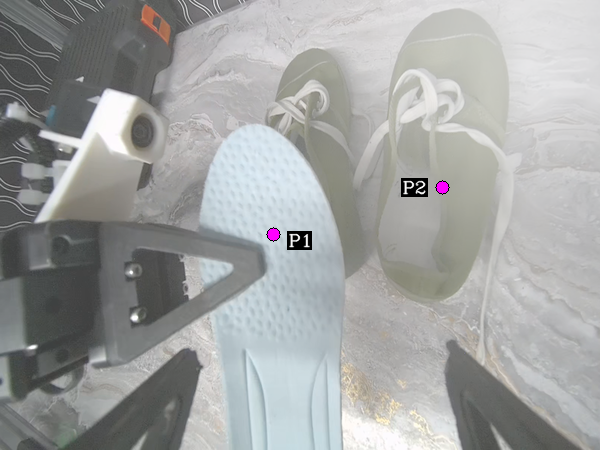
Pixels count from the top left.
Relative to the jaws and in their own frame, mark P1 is 3 centimetres left, 2 centimetres up and 6 centimetres forward.
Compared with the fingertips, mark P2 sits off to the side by 10 centimetres right.
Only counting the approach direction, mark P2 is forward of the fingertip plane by 13 centimetres.
